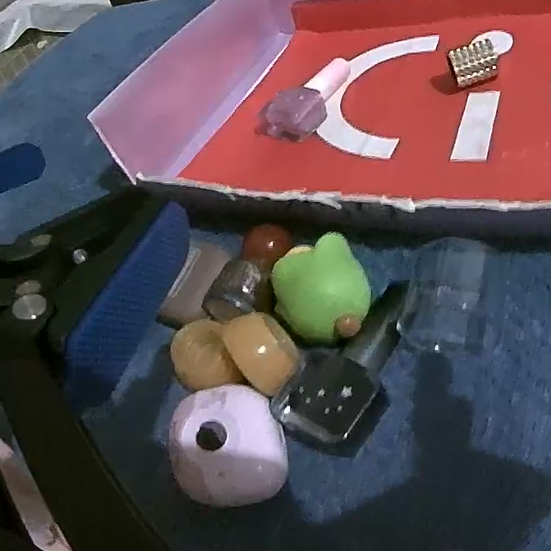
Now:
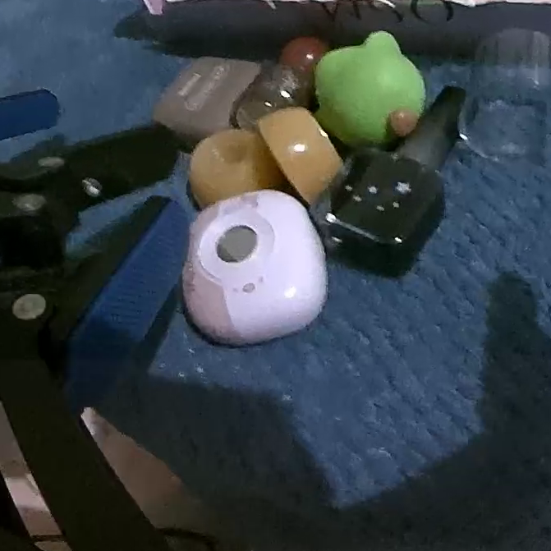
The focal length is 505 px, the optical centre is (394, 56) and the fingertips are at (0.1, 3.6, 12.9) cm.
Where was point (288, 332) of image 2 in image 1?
[258, 500]
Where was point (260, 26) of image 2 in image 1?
[225, 208]
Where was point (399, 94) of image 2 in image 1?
[345, 303]
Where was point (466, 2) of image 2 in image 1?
[406, 206]
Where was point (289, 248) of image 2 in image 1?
[253, 441]
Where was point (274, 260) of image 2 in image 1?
[241, 451]
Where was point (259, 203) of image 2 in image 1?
[227, 399]
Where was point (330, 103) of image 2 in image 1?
[286, 305]
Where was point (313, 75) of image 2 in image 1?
[270, 274]
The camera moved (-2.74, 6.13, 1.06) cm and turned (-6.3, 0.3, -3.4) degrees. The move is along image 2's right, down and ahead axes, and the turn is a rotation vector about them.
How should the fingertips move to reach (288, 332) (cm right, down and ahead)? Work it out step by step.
Match in image 1: (258, 500)
Lens distortion: too large to triangulate
Estimated depth ≈ 12.9 cm
Right of the camera ≈ -3.1 cm
Down from the camera ≈ 8.1 cm
From the fingertips = (right, down, depth) - fingertips = (-3.1, 8.1, 12.9) - (0.1, 3.6, 12.9) = (-3.2, 4.5, 0.0) cm
Between the fingers? no
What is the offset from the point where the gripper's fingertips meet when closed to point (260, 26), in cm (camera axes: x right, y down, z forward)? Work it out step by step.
Match in image 1: (225, 208)
Lens distortion: too large to triangulate
Estimated depth ≈ 24.8 cm
Right of the camera = (x - centre x) · depth / focal length = (260 - 394) · 24.8 / 505 = -6.6 cm
Down from the camera = (y - centre y) · depth / focal length = (26 - 56) · 24.8 / 505 = -1.5 cm
From the fingertips = (right, down, depth) - fingertips = (-6.6, -1.5, 24.8) - (0.1, 3.6, 12.9) = (-6.7, -5.1, 11.9) cm
Between the fingers? no
